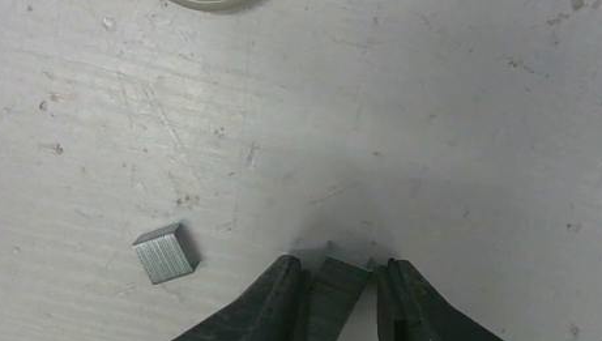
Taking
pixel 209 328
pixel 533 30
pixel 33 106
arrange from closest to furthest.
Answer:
pixel 209 328
pixel 533 30
pixel 33 106

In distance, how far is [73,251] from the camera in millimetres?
157

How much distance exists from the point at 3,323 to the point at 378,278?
109 millimetres

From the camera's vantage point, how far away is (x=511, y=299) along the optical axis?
0.482 ft

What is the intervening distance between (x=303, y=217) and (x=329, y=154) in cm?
1.8

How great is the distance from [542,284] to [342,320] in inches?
2.13

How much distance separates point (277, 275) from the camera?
0.13 metres

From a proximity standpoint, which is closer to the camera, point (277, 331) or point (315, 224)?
point (277, 331)

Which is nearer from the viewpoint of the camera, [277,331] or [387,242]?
[277,331]

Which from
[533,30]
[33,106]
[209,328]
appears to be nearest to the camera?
[209,328]

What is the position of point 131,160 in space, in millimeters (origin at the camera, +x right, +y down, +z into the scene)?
(-42, -2, 146)

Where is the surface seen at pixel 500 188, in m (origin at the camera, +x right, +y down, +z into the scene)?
(0.050, 0.004, 0.137)

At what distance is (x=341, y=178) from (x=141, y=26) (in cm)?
5.8

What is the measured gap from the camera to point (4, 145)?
14.8cm

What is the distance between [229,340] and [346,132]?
0.210ft

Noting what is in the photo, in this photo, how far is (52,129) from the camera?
145mm

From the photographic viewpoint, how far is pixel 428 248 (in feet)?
0.47

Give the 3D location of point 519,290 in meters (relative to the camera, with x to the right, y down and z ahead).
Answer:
(0.058, 0.032, 0.146)

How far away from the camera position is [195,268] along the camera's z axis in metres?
0.15

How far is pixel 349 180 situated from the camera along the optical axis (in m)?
0.14

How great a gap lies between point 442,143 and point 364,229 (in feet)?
0.10

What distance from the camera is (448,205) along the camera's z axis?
0.459 ft

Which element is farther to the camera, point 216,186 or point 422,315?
point 216,186
